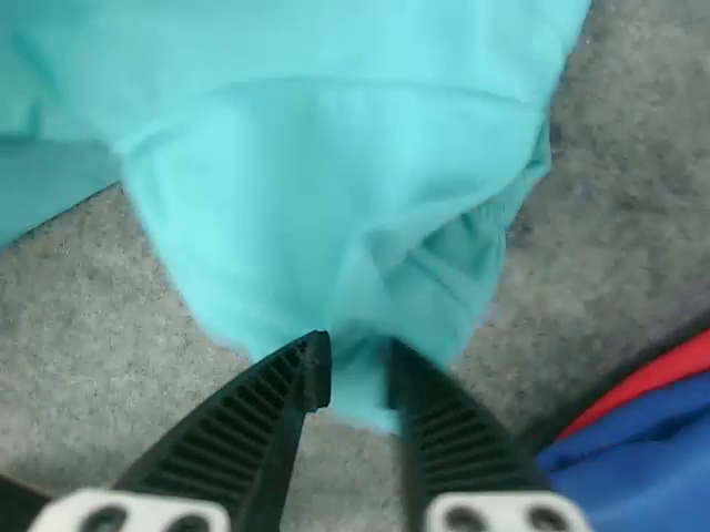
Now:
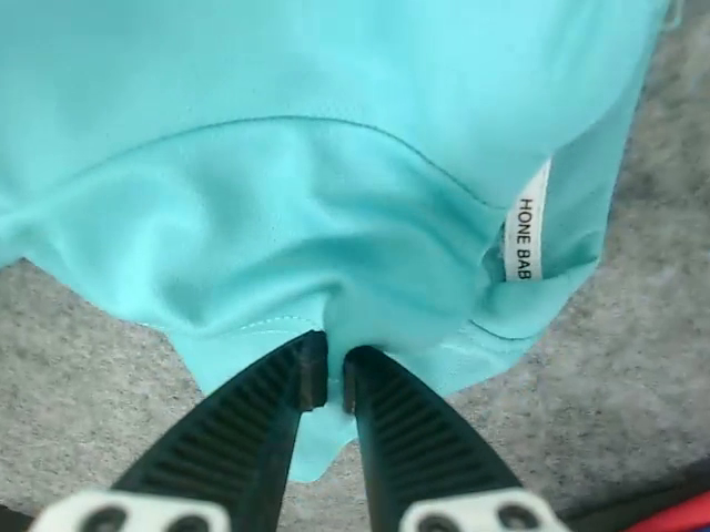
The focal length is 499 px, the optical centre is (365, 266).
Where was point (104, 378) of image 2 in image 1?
[158, 300]
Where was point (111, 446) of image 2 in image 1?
[143, 379]
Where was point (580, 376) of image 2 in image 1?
[527, 285]
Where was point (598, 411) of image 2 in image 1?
[542, 319]
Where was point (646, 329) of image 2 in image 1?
[566, 242]
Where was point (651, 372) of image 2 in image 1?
[574, 281]
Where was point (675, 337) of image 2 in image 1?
[586, 249]
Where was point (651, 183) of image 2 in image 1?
[558, 130]
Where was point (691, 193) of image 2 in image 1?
[582, 138]
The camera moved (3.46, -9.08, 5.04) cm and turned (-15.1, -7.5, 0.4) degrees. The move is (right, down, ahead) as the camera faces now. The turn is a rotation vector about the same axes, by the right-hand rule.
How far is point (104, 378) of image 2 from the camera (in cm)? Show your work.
Match in image 1: (158, 300)
Lens distortion: small
Corrected for the turn = (158, 300) rotated by (15.1, 7.5, -0.4) degrees = (228, 170)
Parallax in y = 170 - 378 = -208 px
Pixels from centre = 170 - 266 = -96 px
Depth = (focal length · move down - pixels from centre · move ahead) / parallax = (499 · (-9.08) - (-96) · 5.04) / (-208) = (-4530.92 - (-483.84)) / (-208) = -4047.08 / (-208) = 19.5 cm
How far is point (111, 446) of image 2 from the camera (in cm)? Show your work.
Match in image 1: (143, 379)
Lens distortion: small
Corrected for the turn = (143, 379) rotated by (15.1, 7.5, -0.4) degrees = (222, 245)
Parallax in y = 245 - 446 = -201 px
Pixels from centre = 245 - 266 = -21 px
Depth = (focal length · move down - pixels from centre · move ahead) / parallax = (499 · (-9.08) - (-21) · 5.04) / (-201) = (-4530.92 - (-105.84)) / (-201) = -4425.08 / (-201) = 22.0 cm
